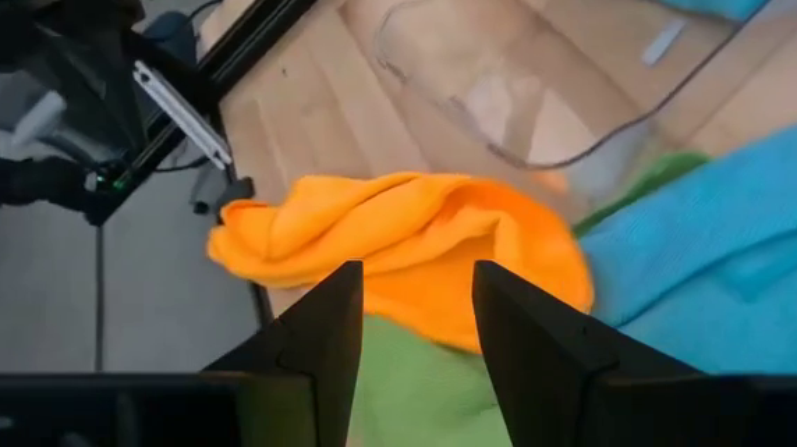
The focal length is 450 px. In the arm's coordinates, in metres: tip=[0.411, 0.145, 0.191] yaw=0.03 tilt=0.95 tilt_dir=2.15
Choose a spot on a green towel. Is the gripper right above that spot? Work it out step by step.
Green towel: at (400, 393)
Going straight down, the gripper lands at: (604, 346)
Offset right in the picture ≈ -0.101 m
Offset up in the picture ≈ -0.025 m
Picture right, in the arm's axes = (cos(yaw), sin(yaw)) = (cos(0.03), sin(0.03)) = (1.000, 0.030)
Picture up, in the arm's axes = (-sin(yaw), cos(yaw)) = (-0.030, 1.000)
Move = offset right × picture right + offset up × picture up = -0.101 × (1.000, 0.030) + (-0.025) × (-0.030, 1.000) = (-0.100, -0.028) m
Goal = tip + move = (0.411, 0.145) + (-0.100, -0.028) = (0.311, 0.117) m
Length of the move = √((-0.100)² + (-0.028)²) = 0.104 m
Lined up (within 0.02 m)? 0.104 ≥ 0.02, so no
